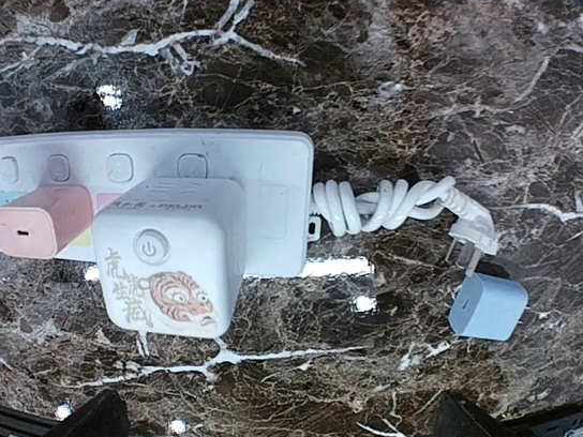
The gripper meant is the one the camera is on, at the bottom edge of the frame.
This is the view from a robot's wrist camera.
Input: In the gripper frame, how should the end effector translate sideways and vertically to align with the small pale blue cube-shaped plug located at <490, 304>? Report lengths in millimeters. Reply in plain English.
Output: The in-plane displacement from the gripper axis to the small pale blue cube-shaped plug located at <490, 304> amounts to 135 mm right and 46 mm down.
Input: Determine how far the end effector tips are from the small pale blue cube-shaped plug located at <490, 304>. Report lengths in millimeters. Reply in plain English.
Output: The Euclidean distance from the gripper fingertips to the small pale blue cube-shaped plug located at <490, 304> is 177 mm.
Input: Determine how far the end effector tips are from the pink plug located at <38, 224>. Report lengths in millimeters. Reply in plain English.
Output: The Euclidean distance from the gripper fingertips to the pink plug located at <38, 224> is 143 mm.
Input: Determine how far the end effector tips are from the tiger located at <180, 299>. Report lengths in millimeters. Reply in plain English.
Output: The Euclidean distance from the gripper fingertips to the tiger located at <180, 299> is 67 mm.
